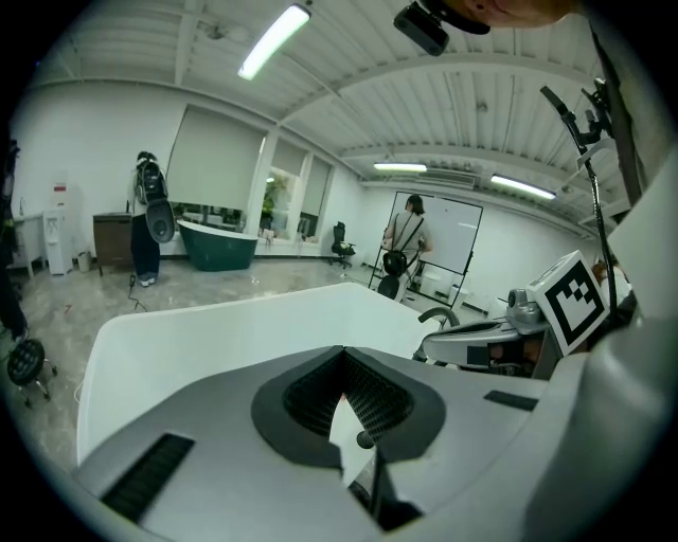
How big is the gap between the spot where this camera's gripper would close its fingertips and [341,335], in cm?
114.0

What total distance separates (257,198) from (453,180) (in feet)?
13.045

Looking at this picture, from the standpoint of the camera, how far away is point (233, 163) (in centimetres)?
216.1

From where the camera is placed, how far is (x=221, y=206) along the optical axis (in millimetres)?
2311

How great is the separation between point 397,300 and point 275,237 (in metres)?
2.786

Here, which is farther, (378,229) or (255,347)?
(378,229)

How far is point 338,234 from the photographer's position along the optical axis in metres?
4.047

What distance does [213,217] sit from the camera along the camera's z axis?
2276 millimetres

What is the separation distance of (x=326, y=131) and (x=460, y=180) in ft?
9.613

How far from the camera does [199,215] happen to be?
6.831ft

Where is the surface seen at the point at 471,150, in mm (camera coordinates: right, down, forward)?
(2065, -1863, 1788)

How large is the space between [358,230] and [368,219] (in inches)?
17.70

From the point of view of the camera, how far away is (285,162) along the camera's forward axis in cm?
282.8

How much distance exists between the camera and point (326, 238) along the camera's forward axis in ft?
13.974

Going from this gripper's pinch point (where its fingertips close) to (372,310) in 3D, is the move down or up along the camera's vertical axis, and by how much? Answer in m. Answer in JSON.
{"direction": "down", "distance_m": 0.248}

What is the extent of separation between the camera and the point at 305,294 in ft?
2.811

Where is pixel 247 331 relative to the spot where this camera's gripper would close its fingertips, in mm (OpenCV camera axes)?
(-432, 236, 521)

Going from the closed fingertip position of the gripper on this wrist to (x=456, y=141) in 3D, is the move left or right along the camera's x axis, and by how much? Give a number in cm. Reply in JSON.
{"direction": "right", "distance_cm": 180.6}

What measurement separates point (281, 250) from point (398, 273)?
8.580ft

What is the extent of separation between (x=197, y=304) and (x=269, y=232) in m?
2.099

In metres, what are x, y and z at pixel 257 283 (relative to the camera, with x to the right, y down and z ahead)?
(-1.186, 0.221, 2.107)

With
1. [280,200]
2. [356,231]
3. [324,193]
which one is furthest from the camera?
[356,231]

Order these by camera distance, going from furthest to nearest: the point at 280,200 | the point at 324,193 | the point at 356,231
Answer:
the point at 356,231 → the point at 324,193 → the point at 280,200

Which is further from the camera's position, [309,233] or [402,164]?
[309,233]

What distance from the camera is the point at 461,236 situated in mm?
1687

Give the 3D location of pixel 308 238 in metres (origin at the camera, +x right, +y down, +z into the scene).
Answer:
(-0.840, -0.730, 3.966)
